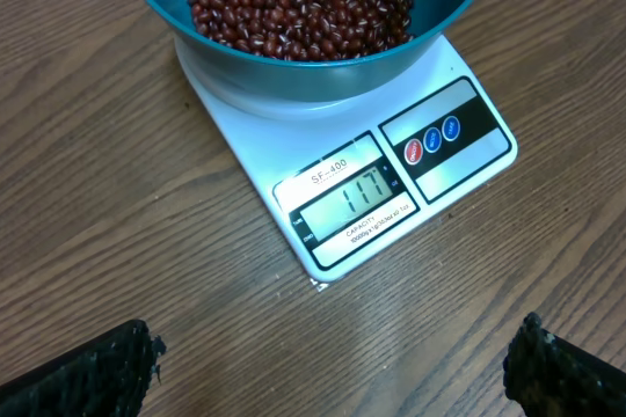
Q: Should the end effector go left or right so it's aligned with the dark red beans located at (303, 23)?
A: Hmm, left.
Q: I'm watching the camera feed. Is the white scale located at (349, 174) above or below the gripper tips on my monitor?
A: The white scale located at (349, 174) appears above the gripper tips in the image.
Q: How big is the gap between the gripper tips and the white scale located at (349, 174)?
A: roughly 135 mm
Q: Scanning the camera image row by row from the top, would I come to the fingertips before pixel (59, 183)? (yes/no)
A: No.
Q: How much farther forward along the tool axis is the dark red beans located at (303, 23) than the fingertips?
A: About 146 mm along the axis.
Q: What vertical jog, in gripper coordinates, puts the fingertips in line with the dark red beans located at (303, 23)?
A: The gripper should go 73 mm up.
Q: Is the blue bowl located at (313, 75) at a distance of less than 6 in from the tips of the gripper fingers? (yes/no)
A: Yes.
